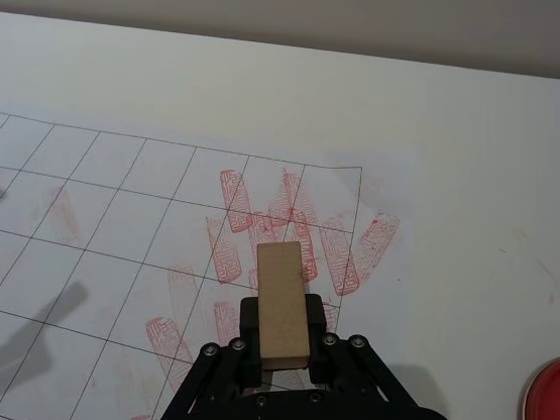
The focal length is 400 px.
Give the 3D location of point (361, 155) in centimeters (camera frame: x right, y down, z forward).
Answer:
(4.6, -3.0, 22.5)

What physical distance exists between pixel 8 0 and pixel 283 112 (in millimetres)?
266

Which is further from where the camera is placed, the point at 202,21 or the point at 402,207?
the point at 202,21

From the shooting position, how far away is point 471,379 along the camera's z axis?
172 mm

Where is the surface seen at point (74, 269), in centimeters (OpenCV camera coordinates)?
(-10.6, 3.1, 20.2)

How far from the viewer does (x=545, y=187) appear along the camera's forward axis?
20.7 centimetres

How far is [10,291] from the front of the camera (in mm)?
198

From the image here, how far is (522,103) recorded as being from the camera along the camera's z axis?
231 mm

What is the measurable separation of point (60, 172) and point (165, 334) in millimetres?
120

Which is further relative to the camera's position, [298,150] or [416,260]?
[298,150]

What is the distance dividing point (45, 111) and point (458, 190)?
251 mm

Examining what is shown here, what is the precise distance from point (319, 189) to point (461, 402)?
119 millimetres

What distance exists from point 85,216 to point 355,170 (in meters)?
0.152

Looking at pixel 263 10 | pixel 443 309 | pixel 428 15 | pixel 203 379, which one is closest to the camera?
pixel 203 379

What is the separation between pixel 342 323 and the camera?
0.186 meters

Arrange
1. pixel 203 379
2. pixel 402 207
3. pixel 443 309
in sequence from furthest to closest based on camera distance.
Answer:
1. pixel 402 207
2. pixel 443 309
3. pixel 203 379

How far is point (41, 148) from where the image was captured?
0.237 m

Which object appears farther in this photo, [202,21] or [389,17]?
[202,21]

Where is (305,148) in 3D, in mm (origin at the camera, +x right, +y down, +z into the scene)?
(14, -35, 229)

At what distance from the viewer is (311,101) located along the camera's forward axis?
24.3 cm

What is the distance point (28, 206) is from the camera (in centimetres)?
22.1

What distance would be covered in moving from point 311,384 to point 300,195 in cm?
9.6

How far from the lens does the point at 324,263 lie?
199mm
